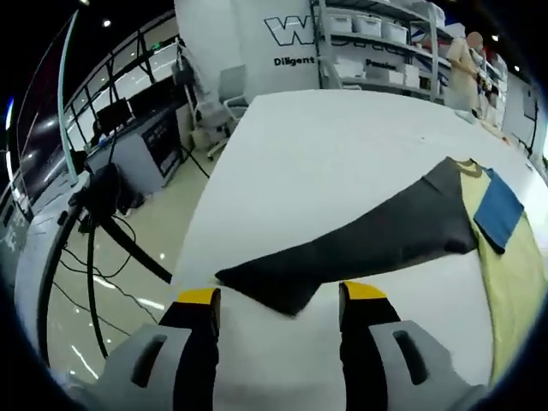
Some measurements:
Question: The grey sleeve seen at 360,240 is how far from the camera? (Unit: mm) Just the number.
Answer: 175

Question: At what distance from the camera does pixel 165,197 appear? (Unit: mm) Just the number.
Answer: 1571

Question: So how far away from us is pixel 381,256 in this picture? (Unit: mm) Just the number.
Answer: 157

Question: Quick one: depth of pixel 359,124? (Unit: mm) Just the number.
Answer: 389

Question: How far away does pixel 231,83 sit from the point where this was shot? (Unit: mm) Just the number.
Answer: 1565

Question: Is pixel 199,136 further away from the camera than pixel 332,61? Return a boolean.
Answer: True

